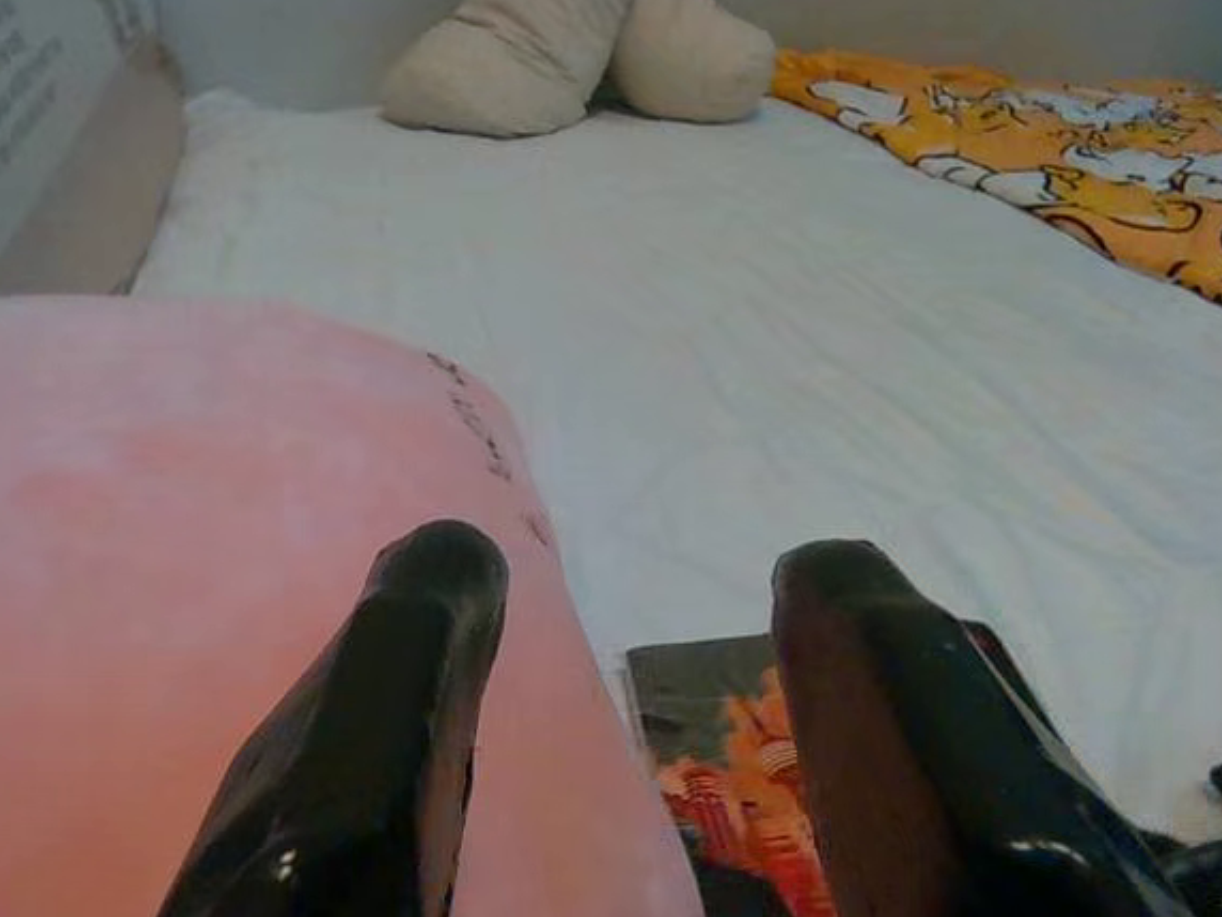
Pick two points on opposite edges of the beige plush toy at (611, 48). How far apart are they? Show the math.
Real size: about 41.1 cm
Opposite edges: (413, 48), (772, 48)
Size in pixels = 772 - 413 = 359 px
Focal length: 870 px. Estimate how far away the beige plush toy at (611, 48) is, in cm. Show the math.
Depth = focal length * real size / size in pixels = 870 * 41.1 / 359 = 99.6 cm
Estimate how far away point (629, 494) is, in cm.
41.8
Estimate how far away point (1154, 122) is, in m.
1.08
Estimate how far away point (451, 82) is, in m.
0.91
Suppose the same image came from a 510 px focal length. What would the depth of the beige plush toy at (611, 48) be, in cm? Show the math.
Depth = focal length * real size / size in pixels = 510 * 41.1 / 359 = 58.4 cm
